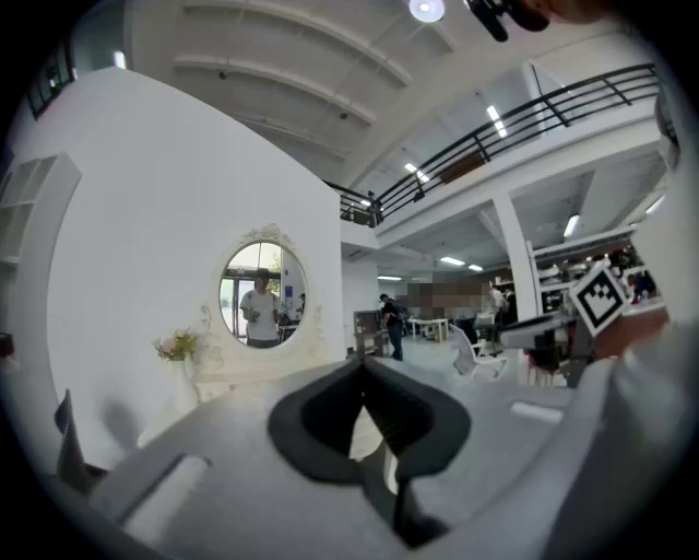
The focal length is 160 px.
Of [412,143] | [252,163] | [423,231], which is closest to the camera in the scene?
[252,163]

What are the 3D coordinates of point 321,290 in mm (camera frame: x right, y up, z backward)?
(-219, -82, -1011)

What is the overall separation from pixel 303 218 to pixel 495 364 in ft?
6.67

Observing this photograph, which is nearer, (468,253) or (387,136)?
(387,136)

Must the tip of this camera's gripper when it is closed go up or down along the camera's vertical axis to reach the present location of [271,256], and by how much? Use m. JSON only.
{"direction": "up", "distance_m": 0.171}

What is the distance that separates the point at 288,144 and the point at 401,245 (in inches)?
170.39

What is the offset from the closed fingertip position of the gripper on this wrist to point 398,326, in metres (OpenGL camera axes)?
(0.980, -1.128, -3.691)

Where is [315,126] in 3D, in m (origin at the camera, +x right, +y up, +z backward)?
(-1.165, 4.211, -3.579)

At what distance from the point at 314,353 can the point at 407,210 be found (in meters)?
2.81

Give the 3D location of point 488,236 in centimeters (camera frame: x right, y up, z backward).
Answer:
(318.0, 97.6, -330.7)

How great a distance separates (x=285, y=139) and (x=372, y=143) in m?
2.53

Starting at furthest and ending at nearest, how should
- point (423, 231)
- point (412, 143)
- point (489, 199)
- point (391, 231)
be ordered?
point (412, 143) → point (391, 231) → point (423, 231) → point (489, 199)

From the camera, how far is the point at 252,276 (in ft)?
2.63

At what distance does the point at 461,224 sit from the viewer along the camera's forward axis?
114.85 inches

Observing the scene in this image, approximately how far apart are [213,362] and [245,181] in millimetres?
1000

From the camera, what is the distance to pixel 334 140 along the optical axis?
408.9 centimetres

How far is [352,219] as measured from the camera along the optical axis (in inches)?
140.48

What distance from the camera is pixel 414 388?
6.6 centimetres

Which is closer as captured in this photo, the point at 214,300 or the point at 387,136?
the point at 214,300

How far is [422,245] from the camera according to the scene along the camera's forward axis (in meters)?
3.95

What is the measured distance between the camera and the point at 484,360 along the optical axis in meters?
1.25

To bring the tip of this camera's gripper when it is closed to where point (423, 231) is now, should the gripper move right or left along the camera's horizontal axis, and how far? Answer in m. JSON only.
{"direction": "right", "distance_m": 1.162}

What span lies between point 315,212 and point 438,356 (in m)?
4.19

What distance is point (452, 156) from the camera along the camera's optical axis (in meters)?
2.29

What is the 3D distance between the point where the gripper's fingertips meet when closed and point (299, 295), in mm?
887

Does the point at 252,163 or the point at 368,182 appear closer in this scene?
the point at 252,163

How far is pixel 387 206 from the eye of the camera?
11.826 ft
